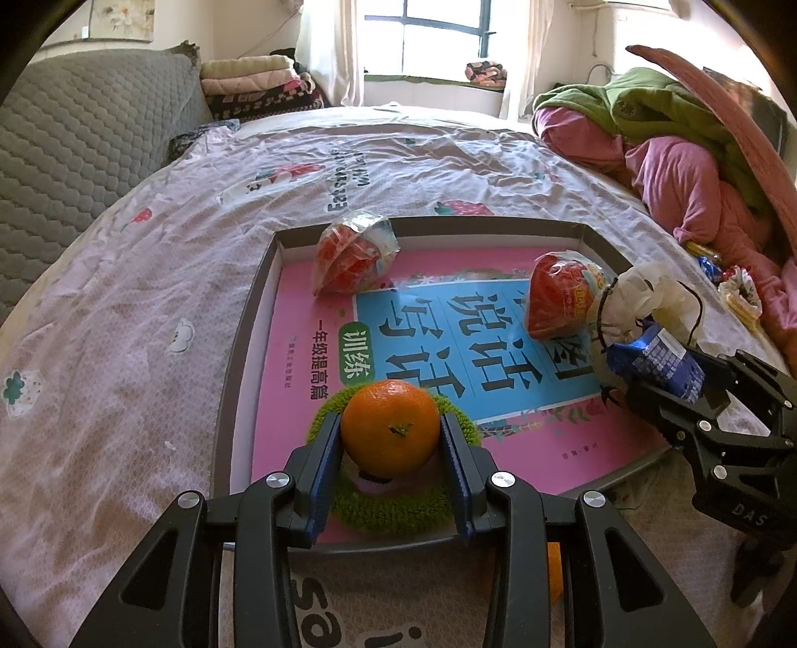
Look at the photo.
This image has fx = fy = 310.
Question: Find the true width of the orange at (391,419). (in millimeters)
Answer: Close to 35 millimeters.

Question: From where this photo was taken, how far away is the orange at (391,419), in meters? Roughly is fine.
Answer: Maybe 0.10 meters.

